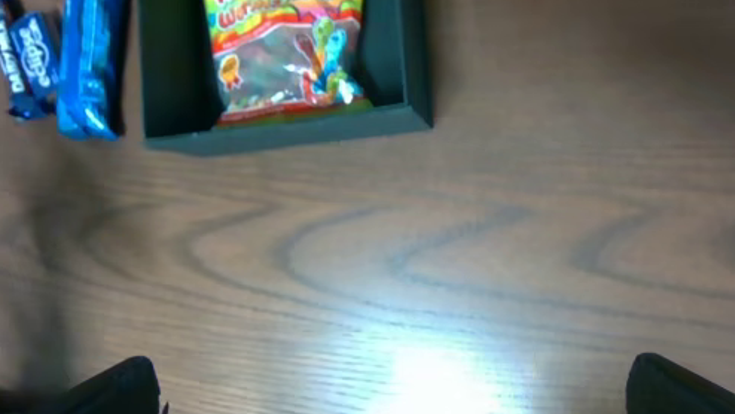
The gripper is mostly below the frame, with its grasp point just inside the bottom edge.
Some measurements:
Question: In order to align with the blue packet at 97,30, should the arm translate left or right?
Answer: Pretty sure it's left.

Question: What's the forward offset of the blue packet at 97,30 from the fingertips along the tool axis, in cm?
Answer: Still 36.8 cm.

